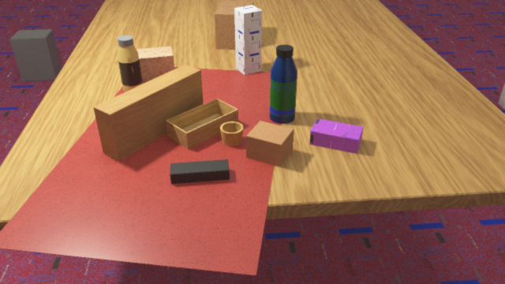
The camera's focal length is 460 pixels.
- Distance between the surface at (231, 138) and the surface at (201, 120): 10.8 cm
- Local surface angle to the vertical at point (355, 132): 90°
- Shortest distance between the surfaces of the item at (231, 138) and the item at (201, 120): 1.3 cm
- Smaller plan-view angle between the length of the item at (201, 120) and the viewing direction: 46°
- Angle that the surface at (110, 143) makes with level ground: 90°
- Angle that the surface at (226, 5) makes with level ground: 0°
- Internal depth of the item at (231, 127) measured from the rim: 2.2 cm
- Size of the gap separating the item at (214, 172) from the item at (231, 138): 6.3 cm
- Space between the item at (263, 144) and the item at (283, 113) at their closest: 7.3 cm
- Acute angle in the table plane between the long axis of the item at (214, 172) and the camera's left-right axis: 7°
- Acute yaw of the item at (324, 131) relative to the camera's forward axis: 69°
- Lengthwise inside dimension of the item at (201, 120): 11.5 cm
